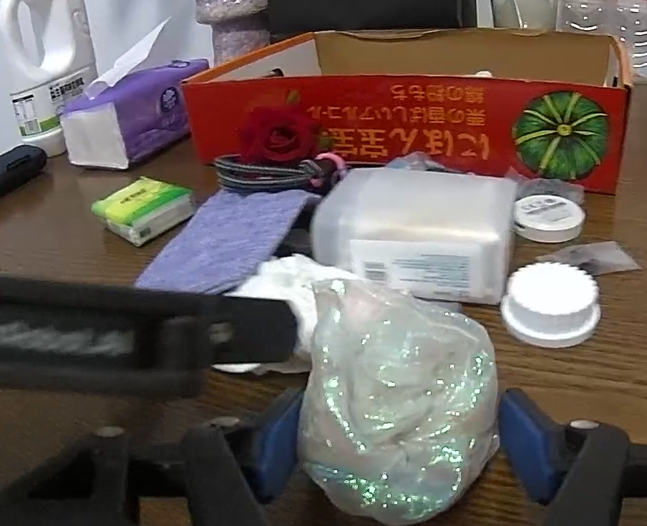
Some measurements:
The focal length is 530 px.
In this image, the spot at pixel (129, 47) is behind the spot at pixel (613, 337) by roughly 76.9 centimeters.
From where the picture was taken, the spot at pixel (71, 111) is about 46.4 centimeters away.
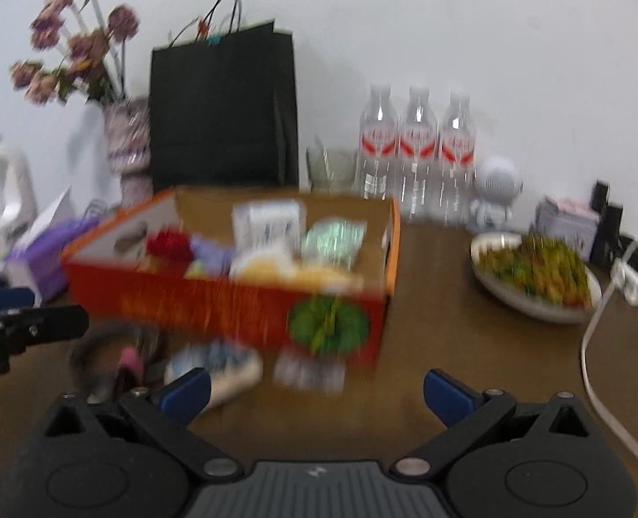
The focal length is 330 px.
In this image, the spot at pixel (491, 184) is behind the spot at pixel (527, 266) by roughly 15.6 centimeters.
From where the picture was taken, the spot at pixel (97, 374) is about 20.0 centimeters away.
